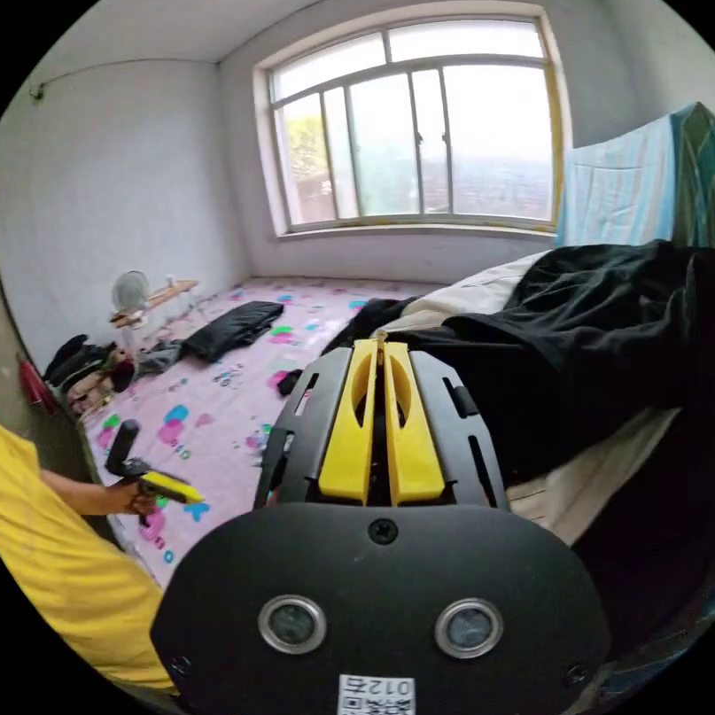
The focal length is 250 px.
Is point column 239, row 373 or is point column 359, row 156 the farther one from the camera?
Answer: That would be point column 359, row 156.
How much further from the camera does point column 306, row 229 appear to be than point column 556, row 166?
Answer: It's 1.11m deeper.
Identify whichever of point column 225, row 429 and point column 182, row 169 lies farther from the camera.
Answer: That would be point column 182, row 169.
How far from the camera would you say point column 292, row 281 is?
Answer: Somewhere near 2.25m.
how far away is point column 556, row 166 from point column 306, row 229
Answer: Estimated: 2.24m.
